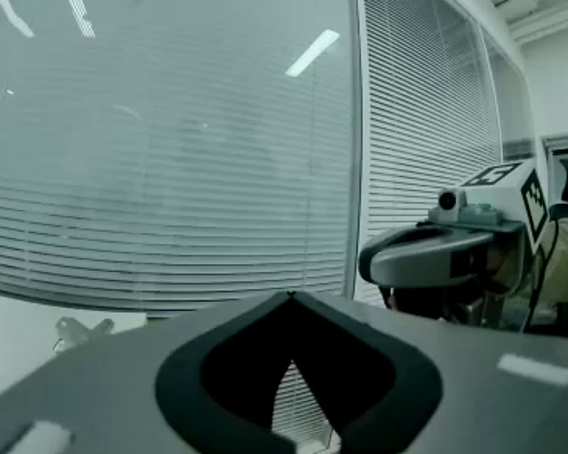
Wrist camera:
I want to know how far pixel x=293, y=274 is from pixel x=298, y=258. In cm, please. My estimate is 4cm.
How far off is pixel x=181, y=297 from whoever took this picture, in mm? Around 552mm.
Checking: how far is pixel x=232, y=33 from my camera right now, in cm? It's 48cm away.
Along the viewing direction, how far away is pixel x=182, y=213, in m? 0.53m.
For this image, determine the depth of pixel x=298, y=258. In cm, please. Pixel x=298, y=258 sits about 64cm away.
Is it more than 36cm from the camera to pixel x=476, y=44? Yes
